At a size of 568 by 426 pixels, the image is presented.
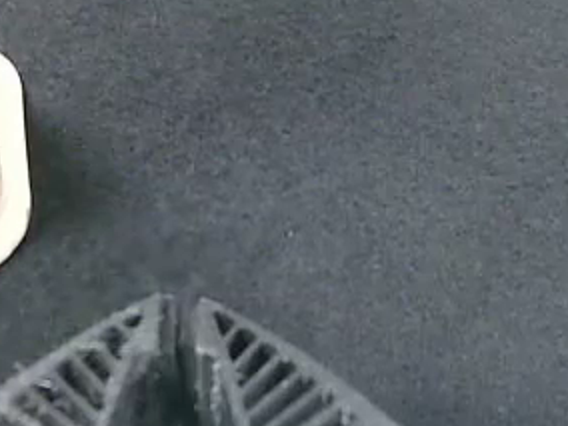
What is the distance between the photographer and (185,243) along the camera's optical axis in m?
0.213

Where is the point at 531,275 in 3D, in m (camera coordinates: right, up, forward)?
(0.057, -0.014, 0.214)

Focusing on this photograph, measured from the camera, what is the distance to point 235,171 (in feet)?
0.736

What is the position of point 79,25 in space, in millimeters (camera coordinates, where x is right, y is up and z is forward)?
(-57, 52, 248)

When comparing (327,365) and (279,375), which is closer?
(279,375)

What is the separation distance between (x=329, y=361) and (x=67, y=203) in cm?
7.3

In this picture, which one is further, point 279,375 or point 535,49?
point 535,49

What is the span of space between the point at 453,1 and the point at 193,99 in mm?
81

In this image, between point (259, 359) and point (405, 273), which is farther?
point (405, 273)

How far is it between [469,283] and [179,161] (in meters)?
0.075

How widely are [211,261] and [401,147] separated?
0.058m

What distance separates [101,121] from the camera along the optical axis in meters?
0.231

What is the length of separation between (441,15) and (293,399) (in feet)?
0.549

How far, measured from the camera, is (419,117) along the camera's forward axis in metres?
0.236

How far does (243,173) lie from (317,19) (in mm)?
56

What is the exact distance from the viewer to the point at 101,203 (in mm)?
217

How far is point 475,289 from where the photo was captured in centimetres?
21.1

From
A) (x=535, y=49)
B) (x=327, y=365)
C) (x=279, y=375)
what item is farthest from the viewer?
(x=535, y=49)

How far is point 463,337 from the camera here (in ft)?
0.672

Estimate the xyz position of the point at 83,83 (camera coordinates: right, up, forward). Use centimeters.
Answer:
(-5.3, 3.4, 23.7)

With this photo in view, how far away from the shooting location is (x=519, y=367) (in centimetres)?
20.2

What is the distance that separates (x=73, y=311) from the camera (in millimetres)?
201

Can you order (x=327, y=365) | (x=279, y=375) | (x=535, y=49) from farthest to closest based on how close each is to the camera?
1. (x=535, y=49)
2. (x=327, y=365)
3. (x=279, y=375)
